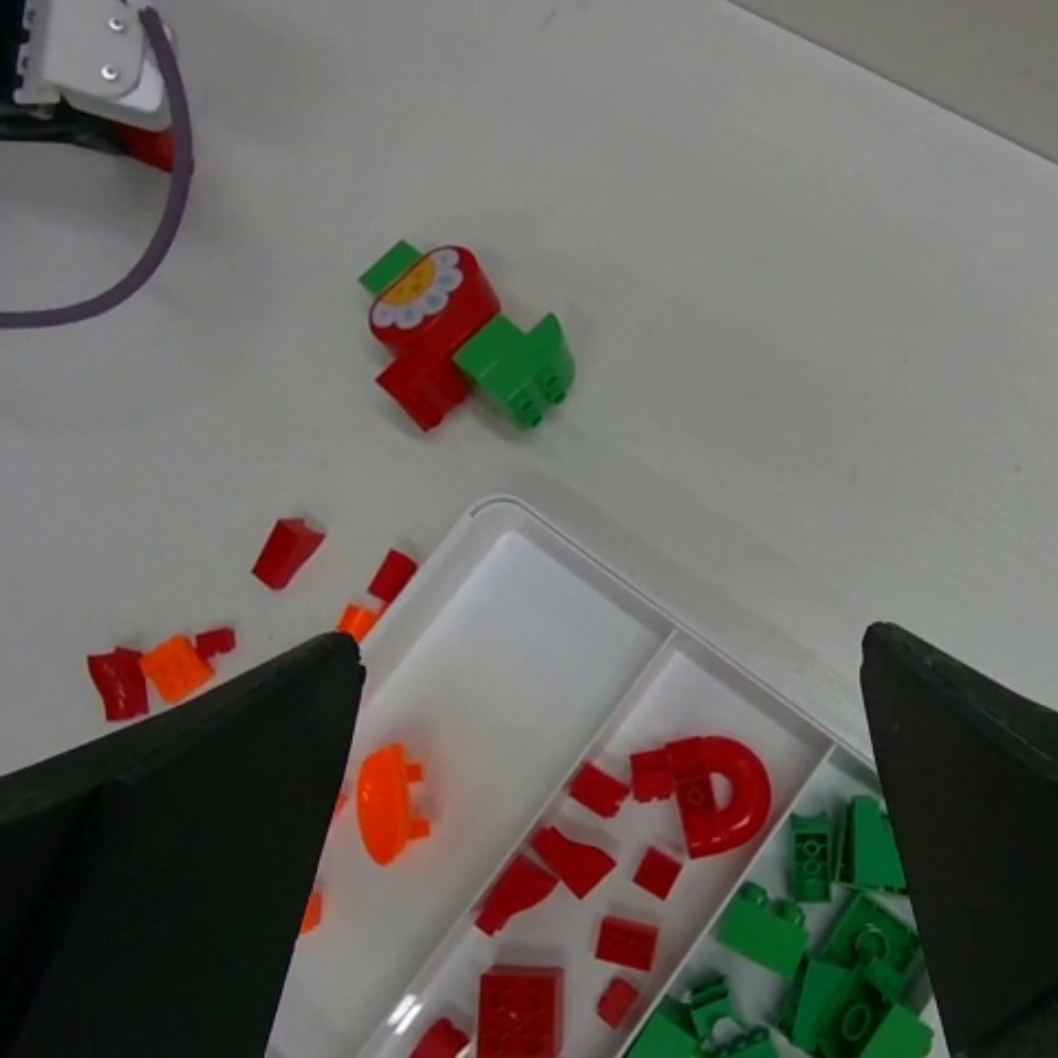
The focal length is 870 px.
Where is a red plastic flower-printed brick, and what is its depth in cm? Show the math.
Location: (519, 997)
Edges: (479, 1011), (560, 1011)
Apparent size = 560 − 479 = 81 px
Physical size ≈ 3.4 cm
Distance = focal length × physical size / apparent size = 870 × 3.4 / 81 = 36.5 cm
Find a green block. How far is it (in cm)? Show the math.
Location: (525, 373)
Edges: (489, 325), (564, 399)
Apparent size = √((564 − 489)² + (399 − 325)²) = 105 px
Physical size ≈ 4.9 cm
Distance = focal length × physical size / apparent size = 870 × 4.9 / 105 = 40.6 cm
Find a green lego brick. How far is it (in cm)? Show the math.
Location: (763, 931)
Edges: (728, 910), (804, 949)
Apparent size = √((804 − 728)² + (949 − 910)²) = 85 px
Physical size ≈ 3.2 cm
Distance = focal length × physical size / apparent size = 870 × 3.2 / 85 = 32.8 cm
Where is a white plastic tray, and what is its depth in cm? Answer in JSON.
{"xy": [525, 666], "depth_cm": 40.3}
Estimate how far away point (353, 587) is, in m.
0.426
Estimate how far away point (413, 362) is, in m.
0.410
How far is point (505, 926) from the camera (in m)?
0.371
